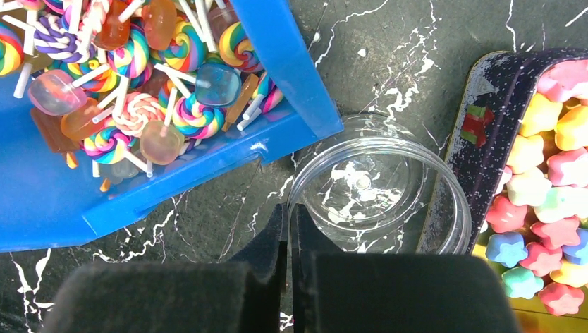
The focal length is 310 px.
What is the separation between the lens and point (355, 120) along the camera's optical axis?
18.0 cm

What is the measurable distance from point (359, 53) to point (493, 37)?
0.237 feet

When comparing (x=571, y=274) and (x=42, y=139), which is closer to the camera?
(x=42, y=139)

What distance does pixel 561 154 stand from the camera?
0.169 metres

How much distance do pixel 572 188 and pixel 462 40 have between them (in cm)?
10.5

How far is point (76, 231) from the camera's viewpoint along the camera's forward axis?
150mm

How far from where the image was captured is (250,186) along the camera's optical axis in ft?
0.673

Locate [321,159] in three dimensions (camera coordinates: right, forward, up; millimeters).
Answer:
(12, 136, 3)

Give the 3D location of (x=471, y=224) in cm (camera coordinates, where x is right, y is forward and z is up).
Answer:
(8.4, 14.4, -2.8)

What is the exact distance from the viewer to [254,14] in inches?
2.58

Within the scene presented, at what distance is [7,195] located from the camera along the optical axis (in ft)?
0.421

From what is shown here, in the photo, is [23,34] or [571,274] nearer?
[23,34]

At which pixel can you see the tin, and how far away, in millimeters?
(489, 97), 147 millimeters

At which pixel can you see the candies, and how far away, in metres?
(553,202), 0.172 metres

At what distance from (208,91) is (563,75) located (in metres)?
0.175

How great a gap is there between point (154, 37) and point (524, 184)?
0.209 metres

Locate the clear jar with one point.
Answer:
[376,188]

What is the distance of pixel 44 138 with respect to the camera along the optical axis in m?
0.151

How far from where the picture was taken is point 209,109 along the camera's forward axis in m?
0.157

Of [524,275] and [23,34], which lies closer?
[23,34]
